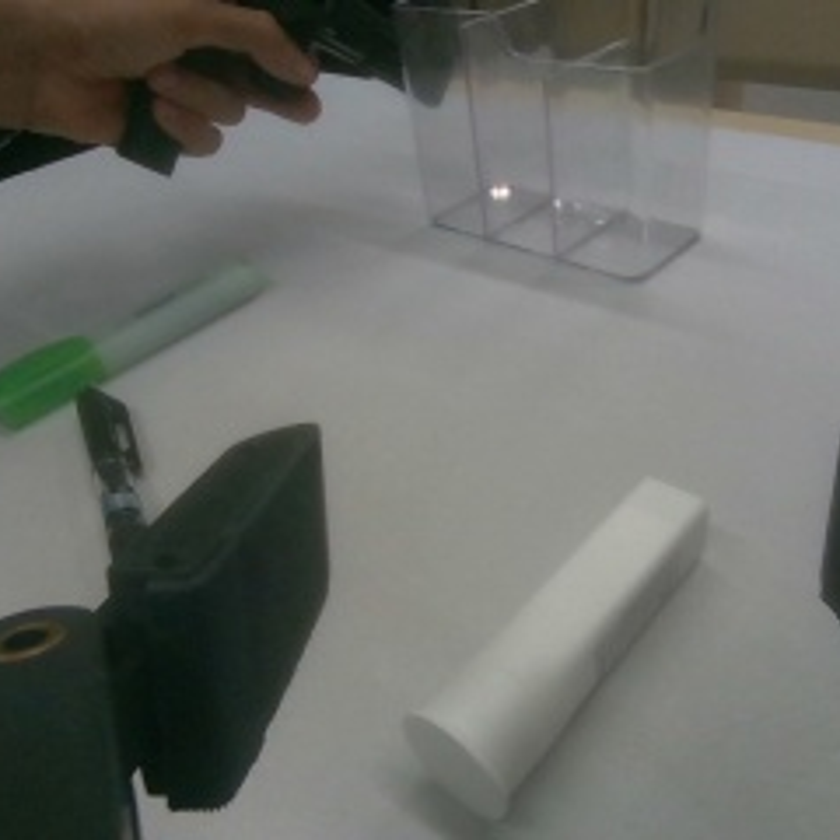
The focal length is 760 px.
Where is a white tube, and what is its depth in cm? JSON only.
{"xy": [484, 729], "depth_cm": 14.5}
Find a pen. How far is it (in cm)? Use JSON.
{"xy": [106, 428], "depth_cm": 26.1}
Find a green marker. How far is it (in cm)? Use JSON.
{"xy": [82, 358], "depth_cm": 29.2}
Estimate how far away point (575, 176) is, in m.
0.310
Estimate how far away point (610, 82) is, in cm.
27.5
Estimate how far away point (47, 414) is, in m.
0.284
